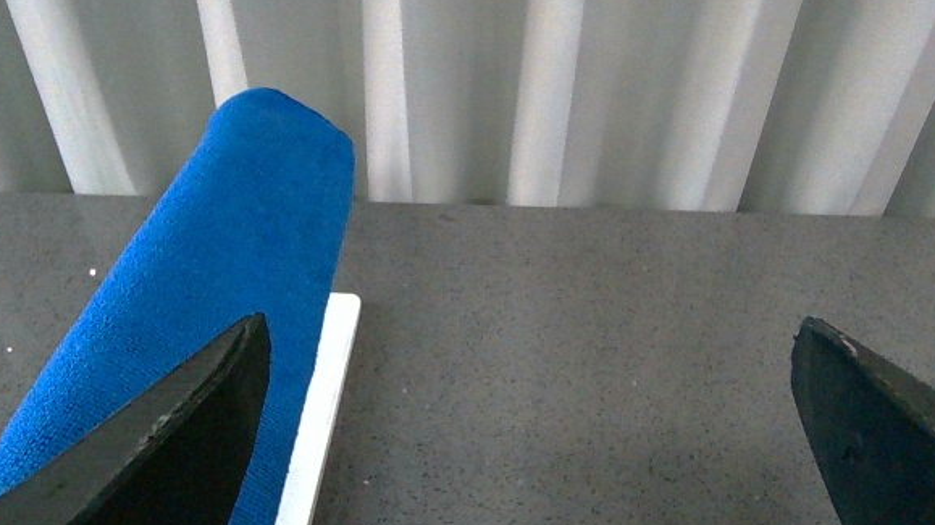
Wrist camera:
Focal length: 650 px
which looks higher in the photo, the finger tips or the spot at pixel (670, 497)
The finger tips.
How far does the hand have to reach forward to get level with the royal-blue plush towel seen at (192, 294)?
About 0.15 m.
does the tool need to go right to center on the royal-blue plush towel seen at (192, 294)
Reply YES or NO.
NO.
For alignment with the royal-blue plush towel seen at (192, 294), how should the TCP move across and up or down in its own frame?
Left 0.13 m and down 0.11 m.
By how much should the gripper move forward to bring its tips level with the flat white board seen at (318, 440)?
About 0.20 m.
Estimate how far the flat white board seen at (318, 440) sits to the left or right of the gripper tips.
Left 0.10 m.
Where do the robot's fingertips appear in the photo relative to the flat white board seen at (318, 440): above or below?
Above.
